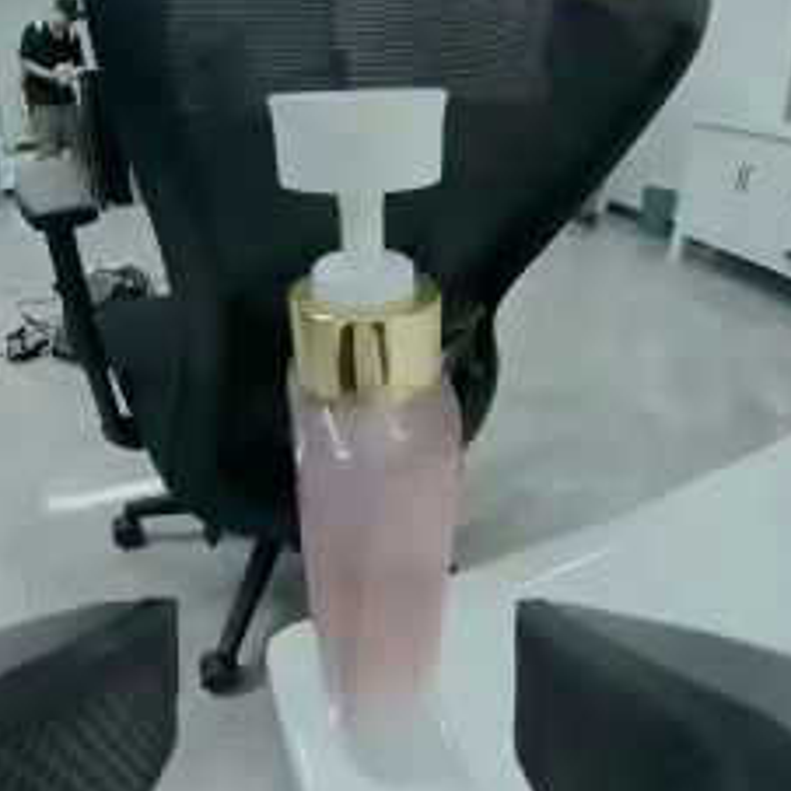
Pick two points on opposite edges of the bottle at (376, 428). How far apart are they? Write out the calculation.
Physical size ≈ 4.1 cm
Edge pixels: (295, 433), (459, 424)
Apparent size = sqrt((459 - 295)^2 + (433 - 424)^2) = 164 px
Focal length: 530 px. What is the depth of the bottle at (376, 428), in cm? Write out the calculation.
Distance = focal length * physical size / apparent size = 530 * 4.1 / 164 = 13.2 cm
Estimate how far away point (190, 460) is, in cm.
53.7
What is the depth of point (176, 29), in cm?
22.1
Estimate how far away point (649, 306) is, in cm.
201.6
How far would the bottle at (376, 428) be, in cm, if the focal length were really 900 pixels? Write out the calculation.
Distance = focal length * physical size / apparent size = 900 * 4.1 / 164 = 22.5 cm
